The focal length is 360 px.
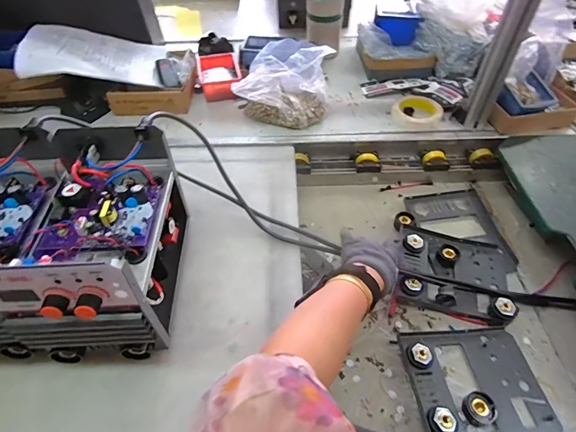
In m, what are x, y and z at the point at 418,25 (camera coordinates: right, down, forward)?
(0.327, -0.479, 0.900)

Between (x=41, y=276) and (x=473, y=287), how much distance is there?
2.014 feet

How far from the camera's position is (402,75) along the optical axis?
94.5cm

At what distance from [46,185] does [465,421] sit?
0.661m

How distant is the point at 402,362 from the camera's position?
21.55 inches

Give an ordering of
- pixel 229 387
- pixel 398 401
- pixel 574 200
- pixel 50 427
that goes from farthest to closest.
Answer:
pixel 574 200, pixel 398 401, pixel 50 427, pixel 229 387

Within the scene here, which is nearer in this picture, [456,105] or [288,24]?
[456,105]

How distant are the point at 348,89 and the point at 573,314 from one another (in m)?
0.641

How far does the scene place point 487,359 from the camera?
55.1 cm

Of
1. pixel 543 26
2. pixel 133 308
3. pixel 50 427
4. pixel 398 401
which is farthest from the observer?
pixel 543 26

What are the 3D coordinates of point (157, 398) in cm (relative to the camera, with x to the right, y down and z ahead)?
(-16.5, 23.0, 46.1)

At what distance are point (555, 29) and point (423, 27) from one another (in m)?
0.519

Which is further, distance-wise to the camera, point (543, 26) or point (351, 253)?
point (543, 26)

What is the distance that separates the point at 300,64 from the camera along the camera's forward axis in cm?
66.2

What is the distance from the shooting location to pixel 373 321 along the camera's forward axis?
0.595 metres

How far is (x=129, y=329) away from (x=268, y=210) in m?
0.310

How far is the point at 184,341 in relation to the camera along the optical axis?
1.631ft

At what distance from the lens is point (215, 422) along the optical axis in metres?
0.230

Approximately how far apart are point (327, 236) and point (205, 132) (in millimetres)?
345

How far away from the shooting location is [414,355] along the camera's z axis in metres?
0.532

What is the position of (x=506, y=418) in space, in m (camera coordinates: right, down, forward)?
(0.296, 0.274, 0.497)

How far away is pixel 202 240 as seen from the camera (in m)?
0.604

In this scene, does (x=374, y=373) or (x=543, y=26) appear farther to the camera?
(x=543, y=26)
